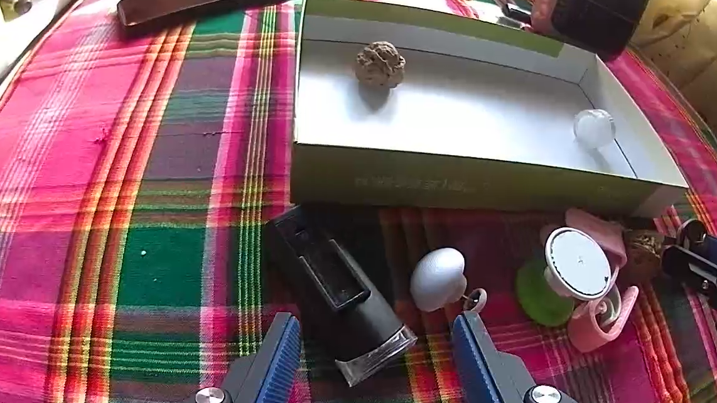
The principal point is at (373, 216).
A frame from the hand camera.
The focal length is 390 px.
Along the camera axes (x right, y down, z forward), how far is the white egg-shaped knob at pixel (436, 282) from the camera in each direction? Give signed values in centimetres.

2.2, 2.1, 13.7

